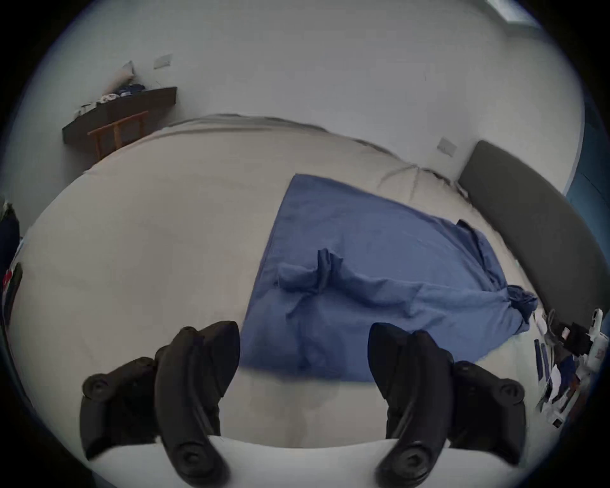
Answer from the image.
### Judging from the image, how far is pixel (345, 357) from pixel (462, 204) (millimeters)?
~1102 millimeters

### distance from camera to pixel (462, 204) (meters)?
Roughly 0.754 meters.

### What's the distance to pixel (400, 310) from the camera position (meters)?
I'd estimate 0.172 meters.

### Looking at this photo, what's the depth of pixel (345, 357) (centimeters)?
It's roughly 14.6 centimeters from the lens.

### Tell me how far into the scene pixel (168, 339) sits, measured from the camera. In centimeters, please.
Looks like 11.9 centimeters.

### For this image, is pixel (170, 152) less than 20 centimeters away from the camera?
No.

